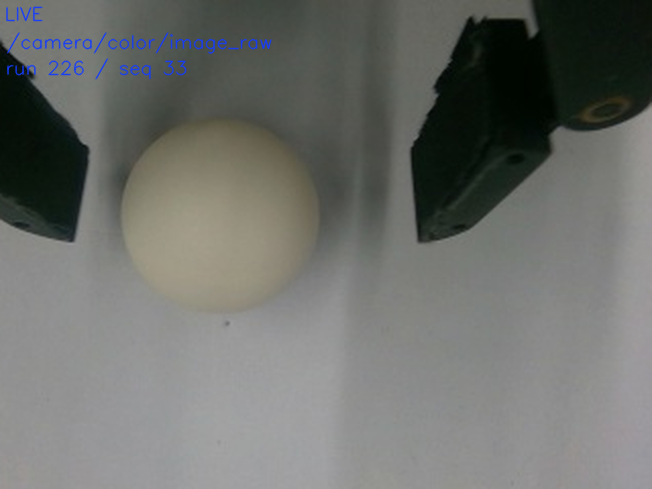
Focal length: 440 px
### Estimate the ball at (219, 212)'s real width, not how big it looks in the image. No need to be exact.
It measures about 39mm.

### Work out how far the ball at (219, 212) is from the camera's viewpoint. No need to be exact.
I'd estimate 78mm.

